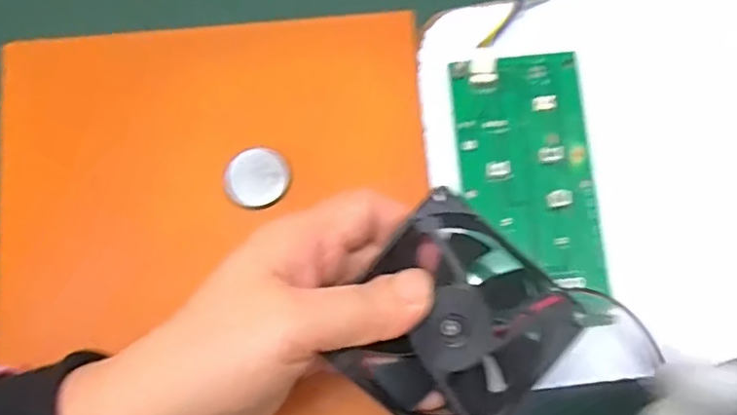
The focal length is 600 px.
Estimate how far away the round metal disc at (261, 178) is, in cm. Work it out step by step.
Edges: (223, 178), (291, 178)
True size ≈ 3.2 cm
Size in the image = 291 − 223 = 68 px
Depth = focal length × true size / size in the image = 600 × 3.2 / 68 = 28.2 cm
